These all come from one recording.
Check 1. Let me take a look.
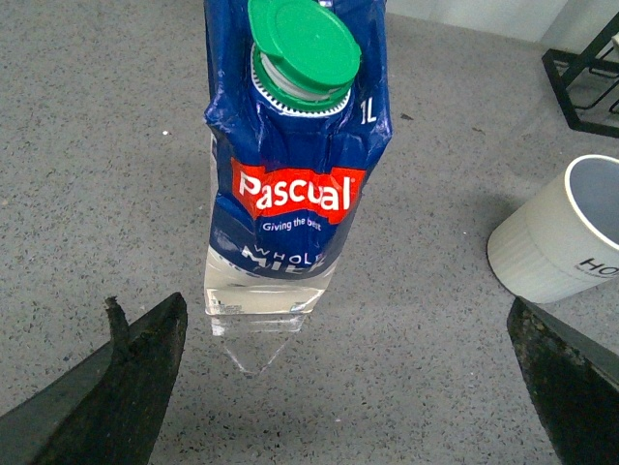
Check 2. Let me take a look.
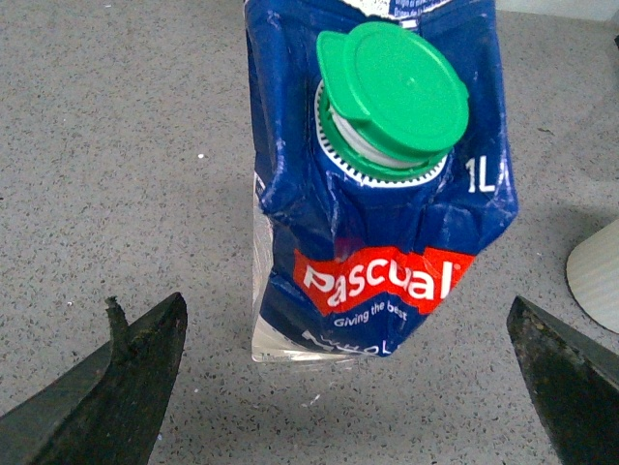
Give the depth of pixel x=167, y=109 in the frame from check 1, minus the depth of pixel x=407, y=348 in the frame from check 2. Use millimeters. 90 mm
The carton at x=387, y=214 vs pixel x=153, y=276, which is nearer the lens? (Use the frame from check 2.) The carton at x=387, y=214
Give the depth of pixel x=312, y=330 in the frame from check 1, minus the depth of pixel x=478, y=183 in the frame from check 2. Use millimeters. 186 mm
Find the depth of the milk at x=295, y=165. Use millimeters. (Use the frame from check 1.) Around 123 mm
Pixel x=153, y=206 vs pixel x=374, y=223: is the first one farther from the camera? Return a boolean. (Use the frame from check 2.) True
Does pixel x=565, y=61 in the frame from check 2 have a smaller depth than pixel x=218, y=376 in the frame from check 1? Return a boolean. False
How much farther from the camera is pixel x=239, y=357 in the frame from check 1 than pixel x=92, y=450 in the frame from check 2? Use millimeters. 187 mm
